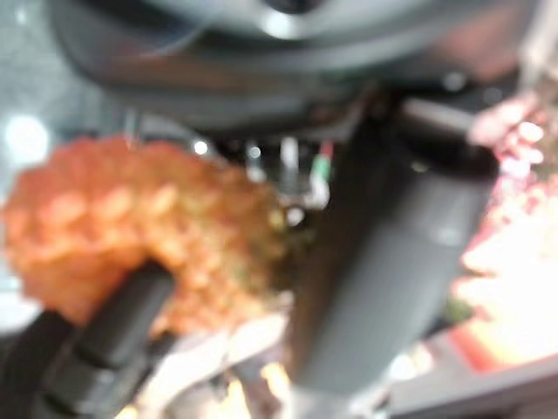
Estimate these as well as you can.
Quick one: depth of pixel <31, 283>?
approximately 106 mm
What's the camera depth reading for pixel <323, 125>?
approximately 71 mm
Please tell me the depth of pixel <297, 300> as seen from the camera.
approximately 80 mm
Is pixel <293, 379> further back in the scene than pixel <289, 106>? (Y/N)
Y
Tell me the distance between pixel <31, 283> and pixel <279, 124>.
approximately 121 mm
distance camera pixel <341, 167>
approximately 60 mm
